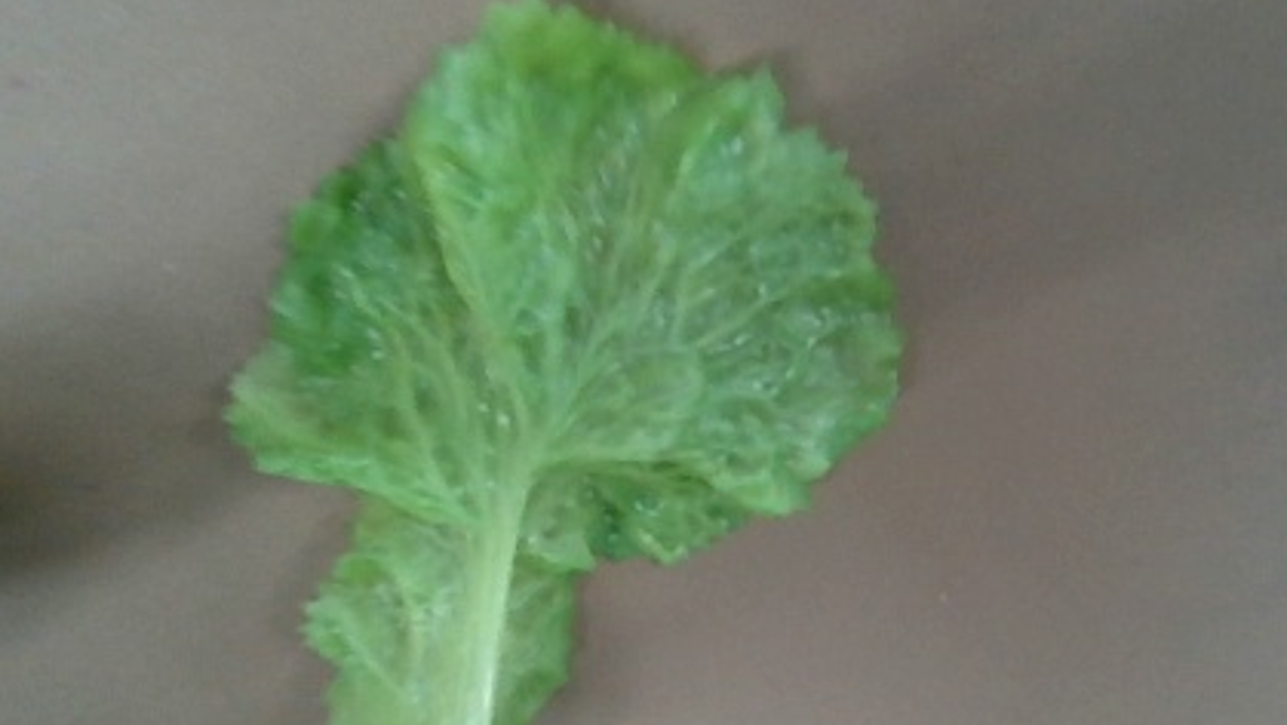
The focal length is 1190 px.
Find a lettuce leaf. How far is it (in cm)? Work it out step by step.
Position in the image: (582, 321)
Edges: (314, 647), (775, 92)
Apparent size = √((775 − 314)² + (647 − 92)²) = 721 px
Real size ≈ 13.9 cm
Depth = focal length × real size / apparent size = 1190 × 13.9 / 721 = 22.9 cm
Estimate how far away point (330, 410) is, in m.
0.218
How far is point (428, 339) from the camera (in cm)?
21.8
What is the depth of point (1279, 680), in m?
0.318
